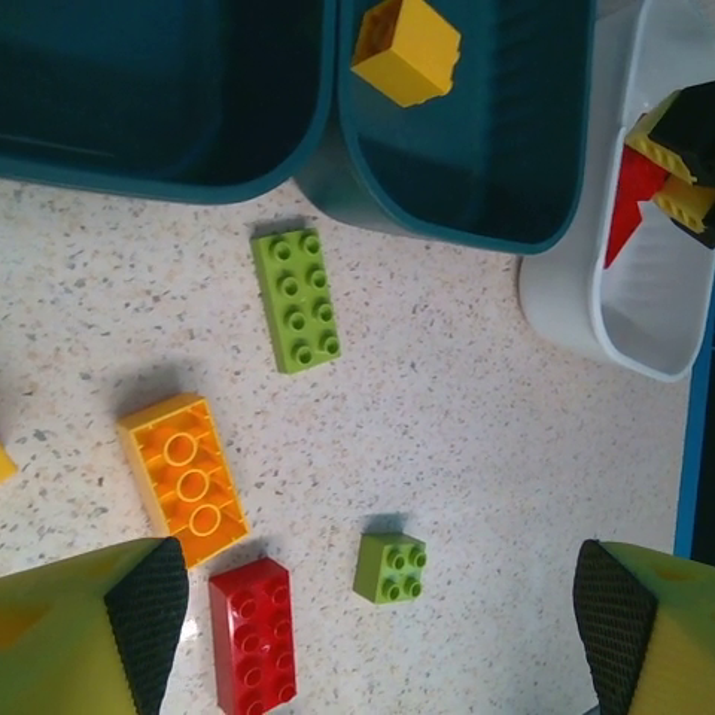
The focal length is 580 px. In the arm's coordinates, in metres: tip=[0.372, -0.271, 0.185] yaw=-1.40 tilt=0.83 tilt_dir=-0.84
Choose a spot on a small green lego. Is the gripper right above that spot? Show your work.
Small green lego: at (389, 568)
Spot straight below the gripper: (80, 423)
Gap right in the image ~ 0.142 m
Gap up in the image ~ -0.091 m
Image right, in the arm's axes = (cos(yaw), sin(yaw)) = (cos(-1.40), sin(-1.40)) = (0.170, -0.985)
Image up, in the arm's axes = (-sin(yaw), cos(yaw)) = (0.985, 0.170)
Move = gap right * image right + gap up * image up = 0.142 * (0.170, -0.985) + (-0.091) * (0.985, 0.170) = (-0.065, -0.155) m
Goal = tip + move = (0.372, -0.271) + (-0.065, -0.155) = (0.307, -0.426) m
Distance to move = sqrt((-0.065)**2 + (-0.155)**2) = 0.168 m
Lined up (within 0.02 m)? 0.168 >= 0.02, so no
